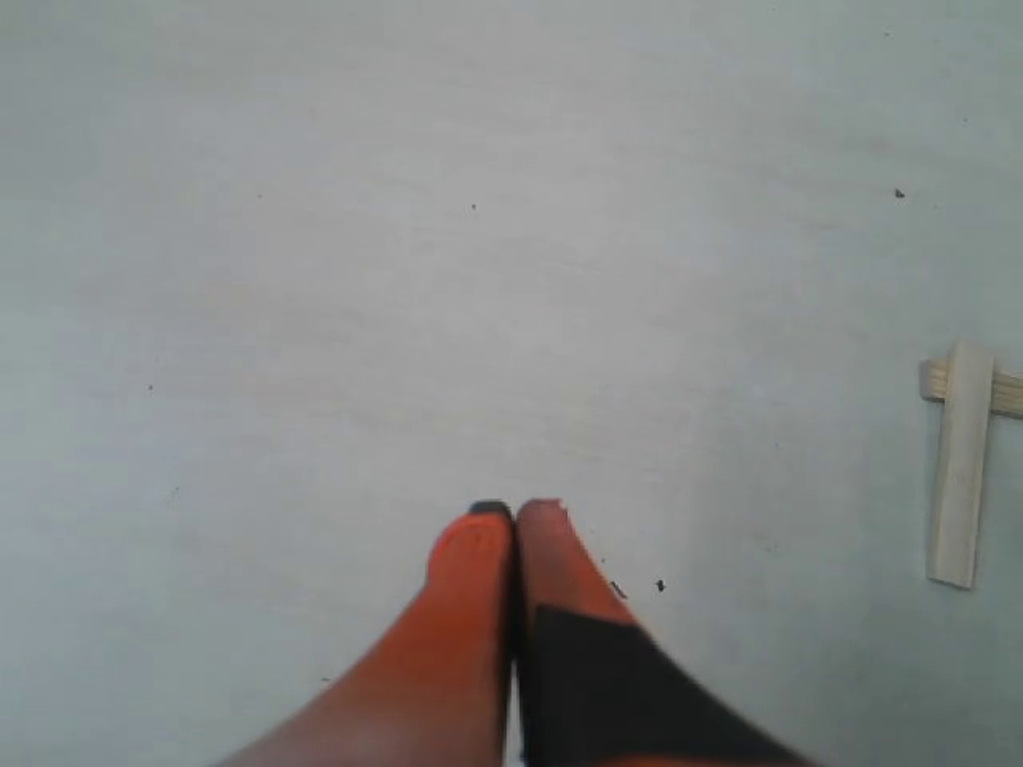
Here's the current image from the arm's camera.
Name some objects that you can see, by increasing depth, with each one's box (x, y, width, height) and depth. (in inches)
wooden block: [927, 342, 67, 248], 14.6 in
wooden block: [921, 360, 102, 59], 14.8 in

